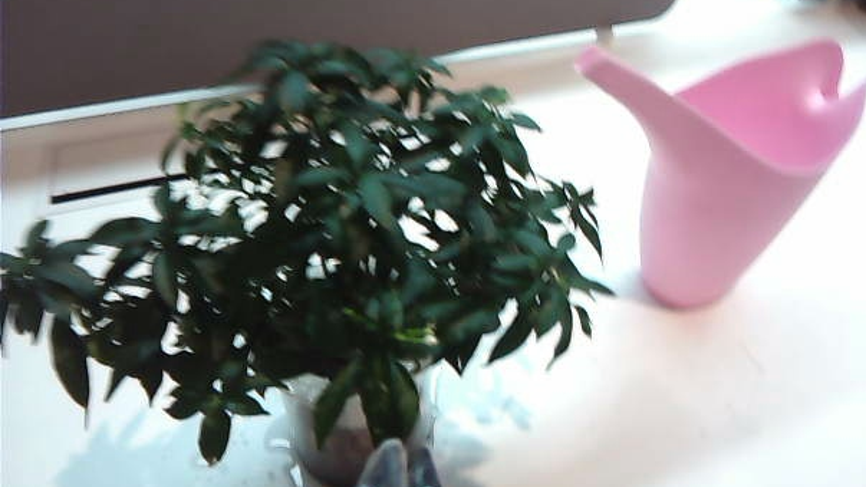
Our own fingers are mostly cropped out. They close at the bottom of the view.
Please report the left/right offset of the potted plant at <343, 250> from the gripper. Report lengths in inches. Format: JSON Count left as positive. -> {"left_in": 1.4}
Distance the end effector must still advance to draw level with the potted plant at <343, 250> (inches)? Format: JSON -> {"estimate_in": 5.0}
